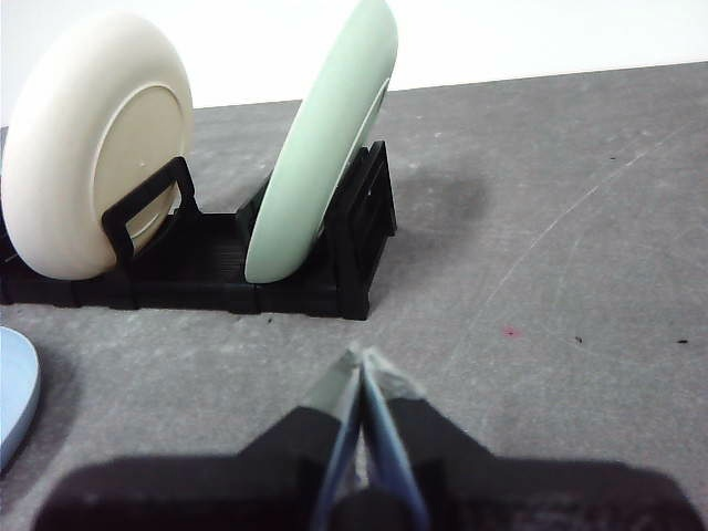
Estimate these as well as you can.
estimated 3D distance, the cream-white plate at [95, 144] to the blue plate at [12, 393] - 16.1 cm
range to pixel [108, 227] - 34.7 cm
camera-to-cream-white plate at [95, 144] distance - 30.9 cm
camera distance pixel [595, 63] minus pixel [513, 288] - 35.3 cm
